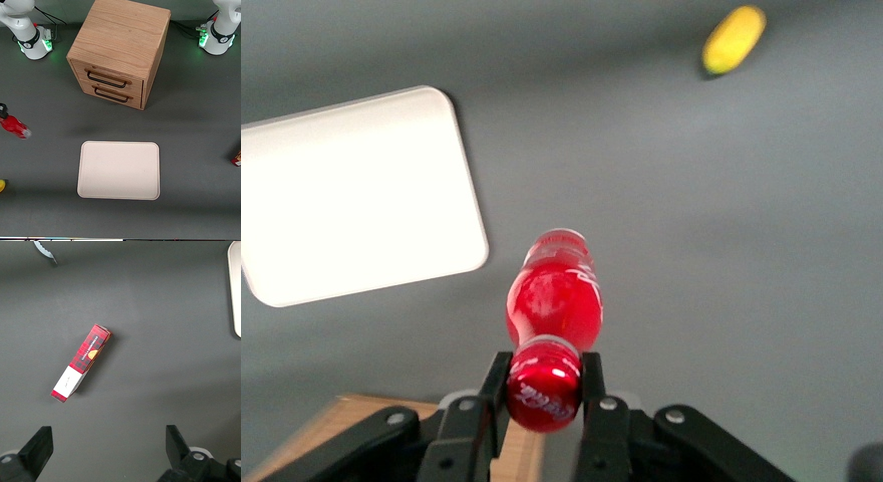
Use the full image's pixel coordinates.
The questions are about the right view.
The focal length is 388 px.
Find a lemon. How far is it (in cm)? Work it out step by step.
Location: (733, 38)
Edges: (715, 28), (748, 55)
Apparent size = sqrt((748 - 715)**2 + (55 - 28)**2) = 43 px
Physical size ~ 5.1 cm
Depth = focal length * physical size / apparent size = 388 * 5.1 / 43 = 46.0 cm
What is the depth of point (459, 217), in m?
0.552
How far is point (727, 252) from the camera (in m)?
0.562
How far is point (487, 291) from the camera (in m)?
0.579
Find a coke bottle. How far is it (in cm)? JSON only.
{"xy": [554, 293], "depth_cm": 17.6}
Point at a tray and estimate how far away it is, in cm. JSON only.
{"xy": [352, 196], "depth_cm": 55.0}
